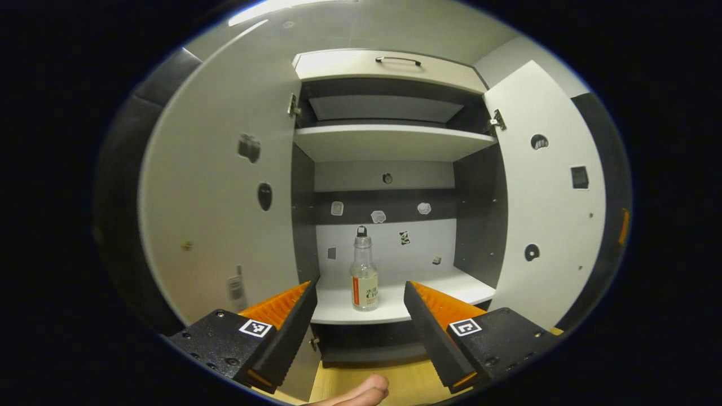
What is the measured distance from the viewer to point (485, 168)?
0.386 metres

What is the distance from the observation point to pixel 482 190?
0.411m

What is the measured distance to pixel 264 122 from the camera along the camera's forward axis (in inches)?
7.46

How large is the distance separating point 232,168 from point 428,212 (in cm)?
55.0

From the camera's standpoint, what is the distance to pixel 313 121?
494 millimetres

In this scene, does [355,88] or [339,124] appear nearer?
[355,88]

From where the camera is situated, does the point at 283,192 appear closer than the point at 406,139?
Yes

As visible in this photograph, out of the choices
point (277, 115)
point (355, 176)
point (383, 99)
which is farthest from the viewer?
point (355, 176)

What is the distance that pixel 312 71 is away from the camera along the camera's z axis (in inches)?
11.52

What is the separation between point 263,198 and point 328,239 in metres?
0.362

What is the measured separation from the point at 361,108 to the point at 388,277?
0.617 m

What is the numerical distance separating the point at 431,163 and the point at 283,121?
49.0 cm

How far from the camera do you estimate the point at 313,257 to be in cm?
49.2

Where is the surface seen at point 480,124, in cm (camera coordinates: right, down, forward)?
(32.9, -25.1, 36.3)

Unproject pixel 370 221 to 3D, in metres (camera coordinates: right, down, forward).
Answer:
(0.033, 0.058, 0.549)

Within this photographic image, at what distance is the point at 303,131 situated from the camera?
1.071 feet

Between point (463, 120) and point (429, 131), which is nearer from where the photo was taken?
point (429, 131)

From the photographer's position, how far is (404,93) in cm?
38.0

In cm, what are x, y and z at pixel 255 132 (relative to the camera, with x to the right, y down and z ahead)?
(-12.4, -9.9, 17.4)

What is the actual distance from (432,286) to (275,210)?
1.510 ft

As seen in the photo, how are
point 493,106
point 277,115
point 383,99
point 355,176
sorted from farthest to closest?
point 355,176 > point 383,99 > point 493,106 > point 277,115

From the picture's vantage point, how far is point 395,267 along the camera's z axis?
0.551 meters

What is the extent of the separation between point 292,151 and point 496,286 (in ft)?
1.973
